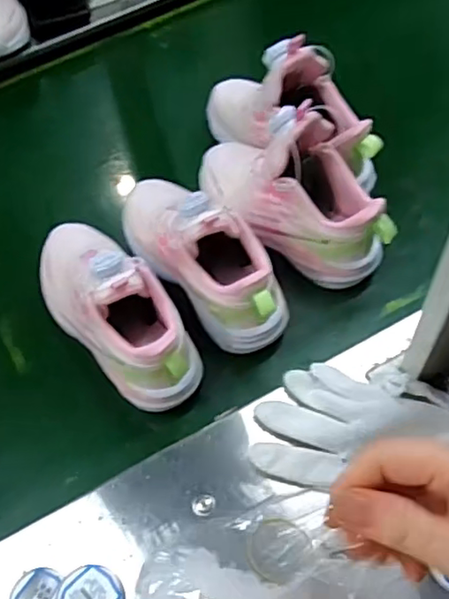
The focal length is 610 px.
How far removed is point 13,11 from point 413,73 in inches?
19.00

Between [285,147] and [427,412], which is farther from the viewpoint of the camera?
[285,147]

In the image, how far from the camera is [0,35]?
74.7 centimetres

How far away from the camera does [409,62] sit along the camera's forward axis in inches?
29.46

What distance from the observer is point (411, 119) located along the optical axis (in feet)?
2.49

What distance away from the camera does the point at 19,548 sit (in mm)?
442

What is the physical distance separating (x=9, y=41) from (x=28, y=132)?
0.381 ft

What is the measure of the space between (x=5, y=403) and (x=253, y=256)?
264 mm

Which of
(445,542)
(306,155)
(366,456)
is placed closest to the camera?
(445,542)

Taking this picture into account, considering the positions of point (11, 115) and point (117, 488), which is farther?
point (11, 115)

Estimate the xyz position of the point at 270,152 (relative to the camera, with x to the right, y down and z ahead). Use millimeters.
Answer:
(41, -130, 567)

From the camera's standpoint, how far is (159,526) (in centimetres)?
44.7

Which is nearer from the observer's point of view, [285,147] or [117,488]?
[117,488]

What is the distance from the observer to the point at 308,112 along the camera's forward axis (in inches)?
21.02

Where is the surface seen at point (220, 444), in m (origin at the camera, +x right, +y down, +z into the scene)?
(-0.003, 0.119, 0.483)

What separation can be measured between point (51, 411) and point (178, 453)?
0.451ft

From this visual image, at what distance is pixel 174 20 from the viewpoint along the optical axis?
0.85 metres

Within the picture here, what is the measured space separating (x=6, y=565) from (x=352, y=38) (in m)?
0.70

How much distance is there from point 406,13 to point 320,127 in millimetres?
266

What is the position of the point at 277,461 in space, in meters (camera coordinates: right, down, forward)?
(0.041, 0.126, 0.462)

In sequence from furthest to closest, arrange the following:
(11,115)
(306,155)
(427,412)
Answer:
(11,115)
(306,155)
(427,412)

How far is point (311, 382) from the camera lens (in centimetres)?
50.0

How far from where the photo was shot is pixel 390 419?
18.15 inches
